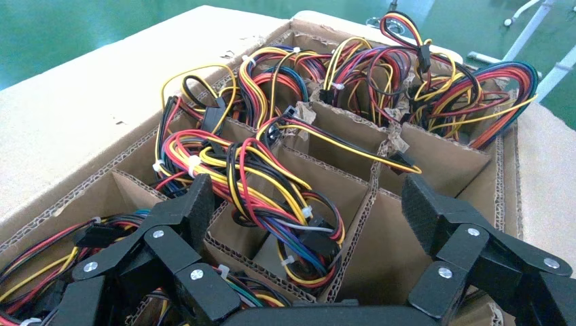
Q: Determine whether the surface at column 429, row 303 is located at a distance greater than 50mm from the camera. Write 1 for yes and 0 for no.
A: 1
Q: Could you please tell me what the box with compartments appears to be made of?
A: It appears to be made of corrugated cardboard.
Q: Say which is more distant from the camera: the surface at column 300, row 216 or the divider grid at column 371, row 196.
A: divider grid at column 371, row 196
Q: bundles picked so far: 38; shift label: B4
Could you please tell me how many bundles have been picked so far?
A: 38 bundles
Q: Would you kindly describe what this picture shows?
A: A black two-fingered gripper is positioned over a cardboard box split into compartments, several of which hold bundles of multicoloured cables, with a green floor in the background.
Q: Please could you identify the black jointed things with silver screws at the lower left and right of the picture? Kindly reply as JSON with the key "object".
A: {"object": "gripper fingers"}
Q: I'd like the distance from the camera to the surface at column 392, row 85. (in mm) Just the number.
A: 308
